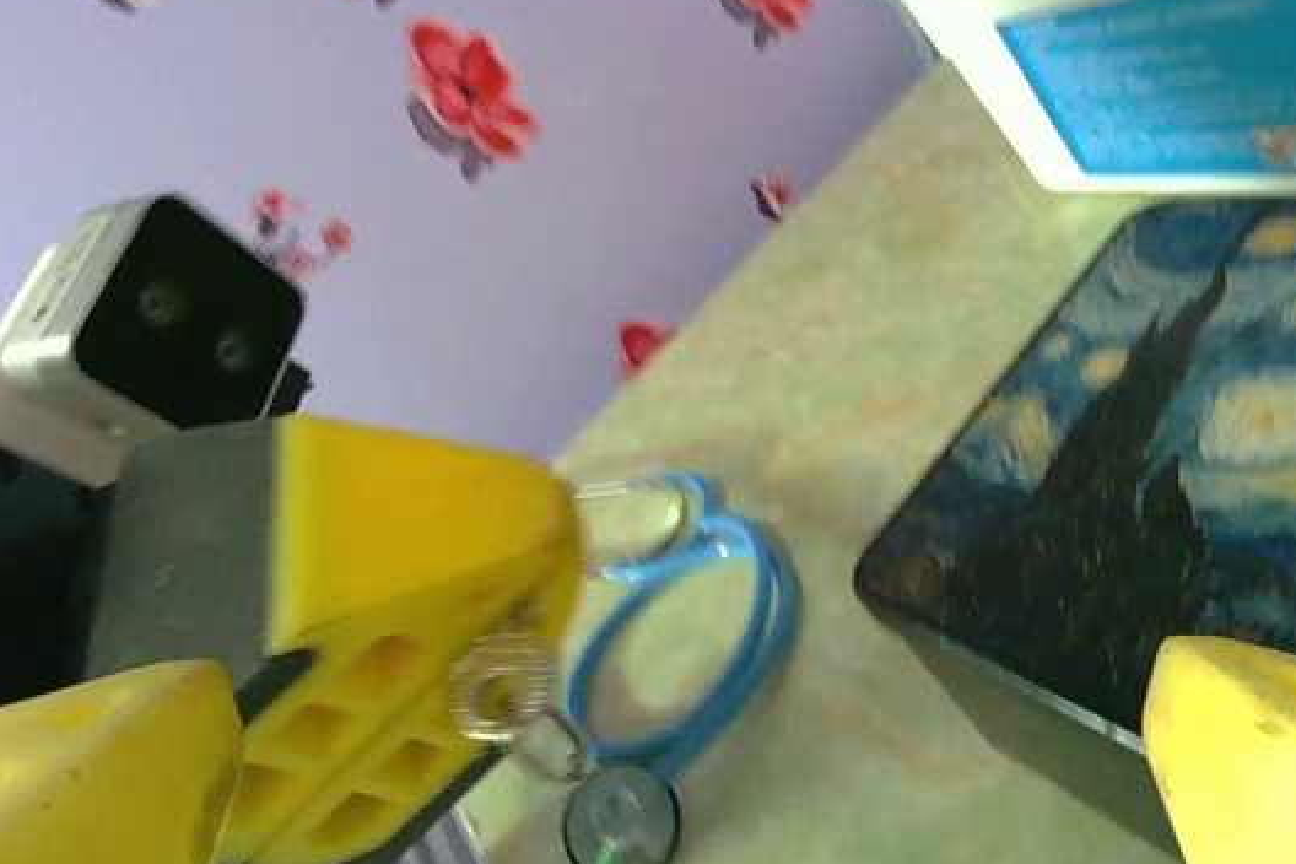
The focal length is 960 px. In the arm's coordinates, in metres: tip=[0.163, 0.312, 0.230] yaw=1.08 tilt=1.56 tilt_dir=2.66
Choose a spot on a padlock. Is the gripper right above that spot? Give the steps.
Padlock: pixel (504, 681)
Going straight down, the gripper lands: below the image
Gap right in the image: about -0.037 m
Gap up in the image: about 0.029 m
Image right, in the arm's axes = (cos(yaw), sin(yaw)) = (cos(1.08), sin(1.08)) = (0.471, 0.882)
Image up, in the arm's axes = (-sin(yaw), cos(yaw)) = (-0.882, 0.471)
Move = gap right * image right + gap up * image up = -0.037 * (0.471, 0.882) + 0.029 * (-0.882, 0.471) = (-0.043, -0.019) m
Target = tip + move = (0.163, 0.312) + (-0.043, -0.019) = (0.120, 0.293) m
Length of the move = sqrt((-0.043)^2 + (-0.019)^2) = 0.047 m
Lined up (within 0.02 m)? 0.047 >= 0.02, so no
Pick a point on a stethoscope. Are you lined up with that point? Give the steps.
Stethoscope: pixel (703, 629)
Going straight down, the gripper lands: below the image
Gap right in the image: about -0.134 m
Gap up in the image: about 0.271 m
Image right, in the arm's axes = (cos(yaw), sin(yaw)) = (cos(1.08), sin(1.08)) = (0.471, 0.882)
Image up, in the arm's axes = (-sin(yaw), cos(yaw)) = (-0.882, 0.471)
Move = gap right * image right + gap up * image up = -0.134 * (0.471, 0.882) + 0.271 * (-0.882, 0.471) = (-0.302, 0.009) m
Target = tip + move = (0.163, 0.312) + (-0.302, 0.009) = (-0.139, 0.321) m
Length of the move = sqrt((-0.302)^2 + 0.009^2) = 0.302 m
Lined up (within 0.02 m)? 0.302 >= 0.02, so no
